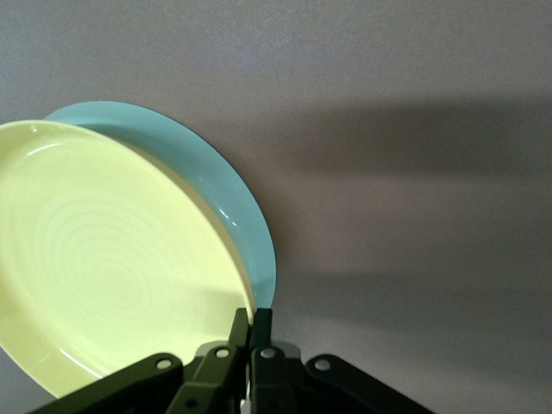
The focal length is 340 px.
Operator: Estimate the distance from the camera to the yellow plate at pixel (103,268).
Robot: 18.9 cm
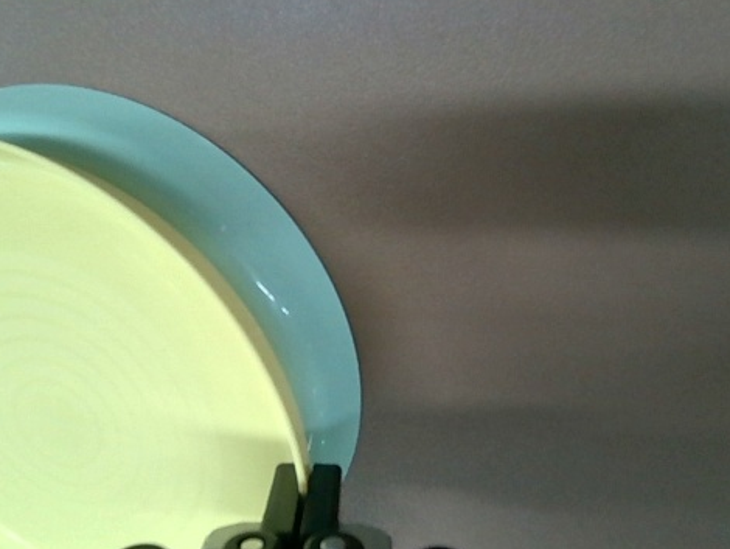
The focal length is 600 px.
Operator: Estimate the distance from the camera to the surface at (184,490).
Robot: 18.2 cm
